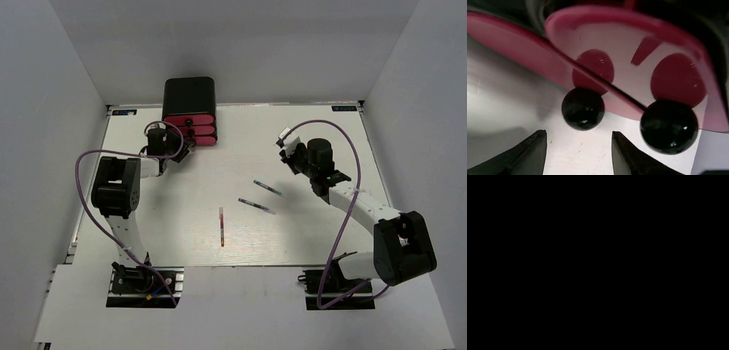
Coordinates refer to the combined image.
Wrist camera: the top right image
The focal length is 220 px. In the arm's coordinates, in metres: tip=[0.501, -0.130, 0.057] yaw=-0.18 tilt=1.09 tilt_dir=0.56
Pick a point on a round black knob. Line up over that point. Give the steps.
Round black knob: pixel (583, 109)
Going straight down, the gripper lands at: (578, 135)
Gap right in the picture ≈ 0.003 m
Gap up in the picture ≈ 0.018 m
Picture right, in the arm's axes = (cos(yaw), sin(yaw)) = (cos(-0.18), sin(-0.18)) = (0.984, -0.179)
Picture up, in the arm's axes = (-sin(yaw), cos(yaw)) = (0.179, 0.984)
Move = gap right × picture right + gap up × picture up = 0.003 × (0.984, -0.179) + 0.018 × (0.179, 0.984) = (0.006, 0.017) m
Goal = tip + move = (0.501, -0.130) + (0.006, 0.017) = (0.507, -0.113) m
Length of the move = √(0.006² + 0.017²) = 0.018 m
Lined up to begin with (within 0.02 m)? 0.018 < 0.02, so yes
